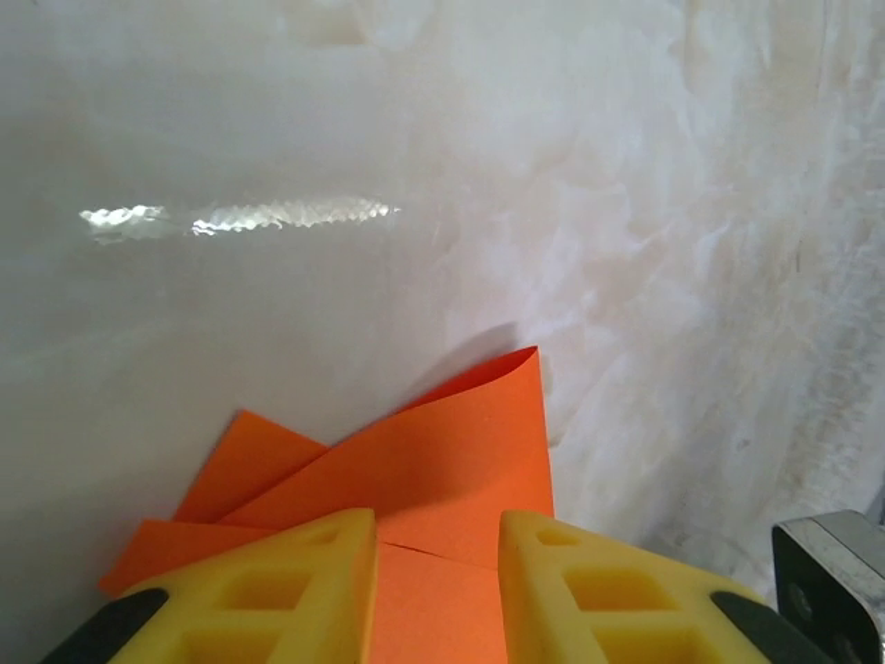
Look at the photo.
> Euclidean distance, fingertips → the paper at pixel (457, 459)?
1.5 cm
